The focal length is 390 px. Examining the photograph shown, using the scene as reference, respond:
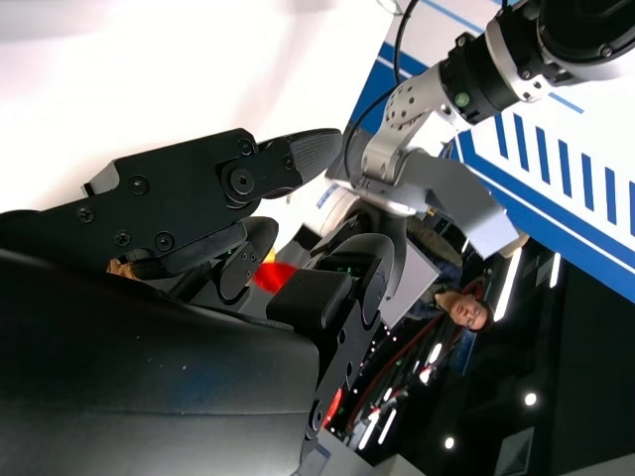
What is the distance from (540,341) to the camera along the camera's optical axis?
13.879 feet

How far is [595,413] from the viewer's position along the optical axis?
3.152 metres

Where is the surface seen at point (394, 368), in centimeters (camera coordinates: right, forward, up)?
(100.2, 530.0, -173.0)

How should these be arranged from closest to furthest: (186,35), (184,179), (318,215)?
(184,179) < (186,35) < (318,215)

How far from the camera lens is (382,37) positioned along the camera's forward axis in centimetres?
58.2

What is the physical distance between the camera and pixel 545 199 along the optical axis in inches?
44.62

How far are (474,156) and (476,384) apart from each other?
4.160m

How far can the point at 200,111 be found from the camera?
0.318 meters

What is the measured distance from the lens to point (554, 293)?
178.56 inches

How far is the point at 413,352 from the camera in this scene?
5.287m

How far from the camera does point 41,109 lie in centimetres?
19.9

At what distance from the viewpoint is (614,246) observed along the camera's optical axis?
1.090 meters

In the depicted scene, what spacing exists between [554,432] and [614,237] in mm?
3050

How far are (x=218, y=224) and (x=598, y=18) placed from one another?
0.268 meters

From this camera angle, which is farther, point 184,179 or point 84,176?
point 84,176

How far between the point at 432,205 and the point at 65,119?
25.9 cm

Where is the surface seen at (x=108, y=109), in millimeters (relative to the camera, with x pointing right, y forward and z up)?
(-129, 236, 80)

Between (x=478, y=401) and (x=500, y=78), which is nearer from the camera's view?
(x=500, y=78)

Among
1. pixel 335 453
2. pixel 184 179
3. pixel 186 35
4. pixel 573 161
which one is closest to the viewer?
pixel 184 179

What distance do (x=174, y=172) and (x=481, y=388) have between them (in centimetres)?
508.5

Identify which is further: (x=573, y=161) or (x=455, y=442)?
(x=455, y=442)

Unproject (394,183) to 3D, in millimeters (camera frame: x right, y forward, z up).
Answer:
(65, 344, 50)

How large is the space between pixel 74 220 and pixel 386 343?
5747 millimetres
